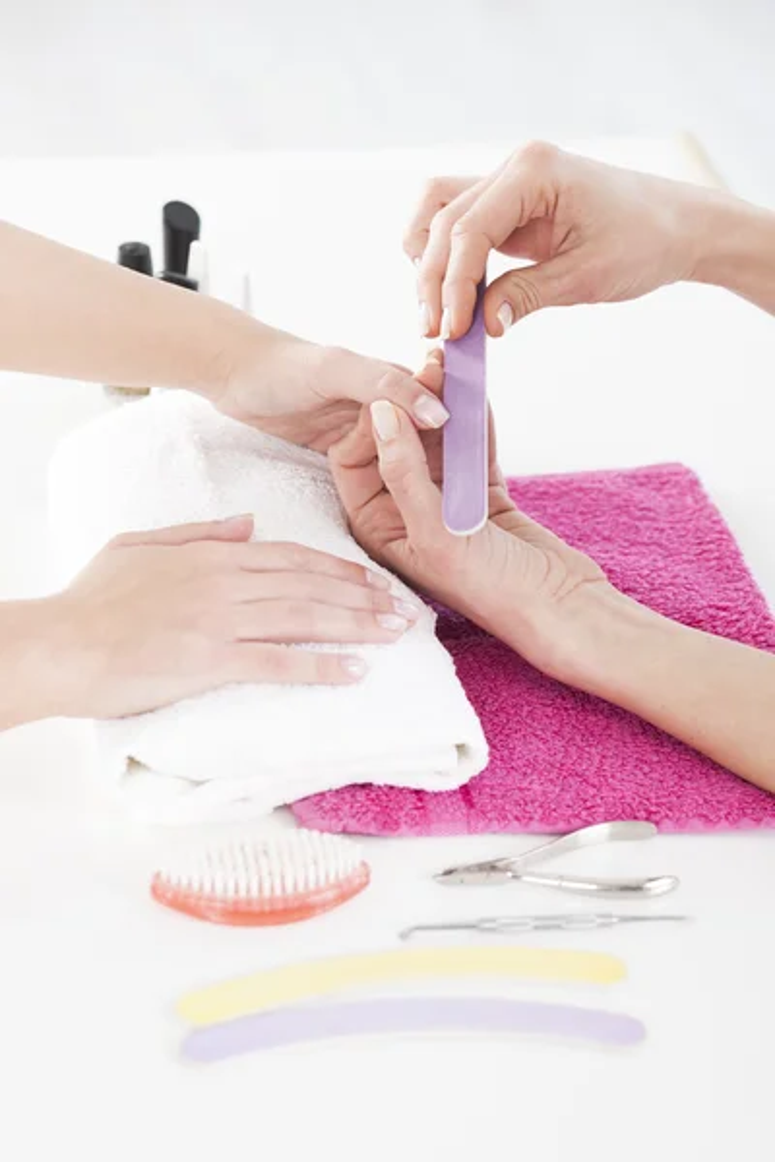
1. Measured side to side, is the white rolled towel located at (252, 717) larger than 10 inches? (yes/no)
no
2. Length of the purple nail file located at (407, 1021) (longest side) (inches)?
6.8 inches
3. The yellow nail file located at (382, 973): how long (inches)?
6.8 inches
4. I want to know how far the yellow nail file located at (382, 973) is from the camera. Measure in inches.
36.0 inches
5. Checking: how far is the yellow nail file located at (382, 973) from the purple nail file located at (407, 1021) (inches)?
1.0 inches
